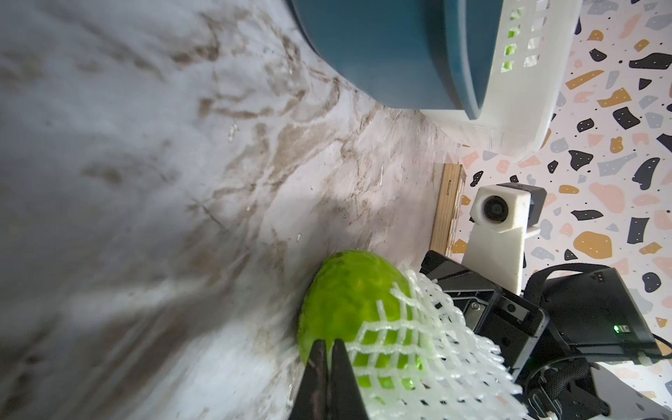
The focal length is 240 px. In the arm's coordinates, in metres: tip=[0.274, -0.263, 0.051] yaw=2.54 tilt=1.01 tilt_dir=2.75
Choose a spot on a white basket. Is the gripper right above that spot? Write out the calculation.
White basket: pixel (509, 128)
Going straight down, the gripper lands at: (267, 316)
Gap right in the picture ~ 0.167 m
Gap up in the picture ~ 0.085 m
Picture right, in the arm's axes = (cos(yaw), sin(yaw)) = (cos(2.54), sin(2.54)) = (-0.824, 0.566)
Picture up, in the arm's axes = (-sin(yaw), cos(yaw)) = (-0.566, -0.824)
Move = gap right * picture right + gap up * picture up = 0.167 * (-0.824, 0.566) + 0.085 * (-0.566, -0.824) = (-0.186, 0.024) m
Goal = tip + move = (0.274, -0.263) + (-0.186, 0.024) = (0.088, -0.239) m
Distance to move = sqrt((-0.186)**2 + 0.024**2) = 0.188 m
Lined up (within 0.02 m)? 0.188 >= 0.02, so no
